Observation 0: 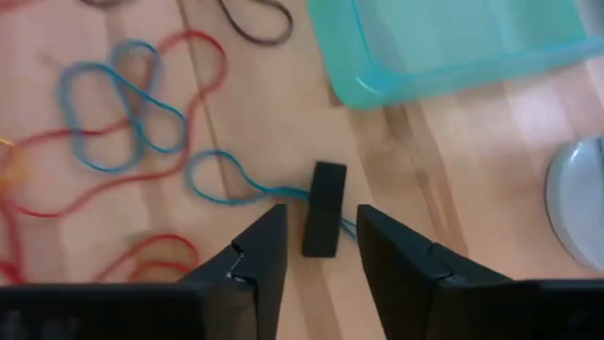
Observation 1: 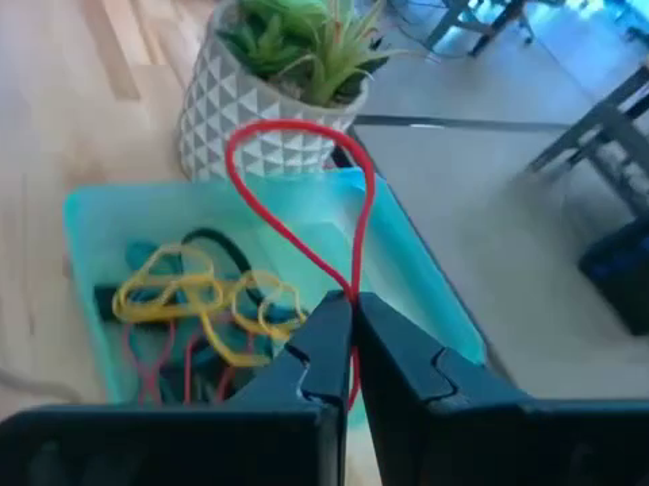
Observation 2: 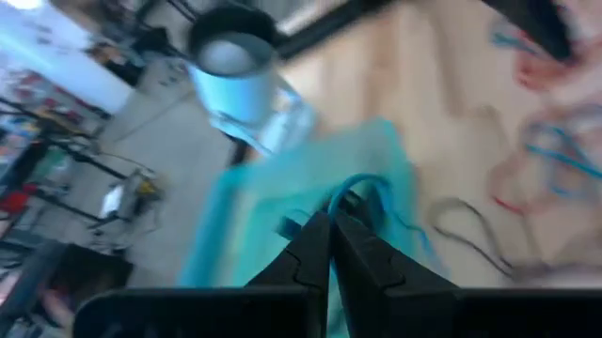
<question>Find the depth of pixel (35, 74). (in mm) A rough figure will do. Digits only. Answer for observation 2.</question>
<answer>4488</answer>
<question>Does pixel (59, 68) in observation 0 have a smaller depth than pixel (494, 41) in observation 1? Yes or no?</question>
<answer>yes</answer>
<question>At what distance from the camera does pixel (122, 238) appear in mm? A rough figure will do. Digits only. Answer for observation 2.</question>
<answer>2786</answer>
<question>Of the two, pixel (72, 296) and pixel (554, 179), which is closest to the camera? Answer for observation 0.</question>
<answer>pixel (72, 296)</answer>
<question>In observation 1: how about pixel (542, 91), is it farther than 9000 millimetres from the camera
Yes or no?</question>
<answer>no</answer>
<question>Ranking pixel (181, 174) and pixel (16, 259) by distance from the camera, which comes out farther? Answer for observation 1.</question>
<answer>pixel (181, 174)</answer>
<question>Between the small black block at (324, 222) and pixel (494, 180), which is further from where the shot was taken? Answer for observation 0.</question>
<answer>pixel (494, 180)</answer>
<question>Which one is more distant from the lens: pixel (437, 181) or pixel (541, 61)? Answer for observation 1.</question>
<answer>pixel (541, 61)</answer>
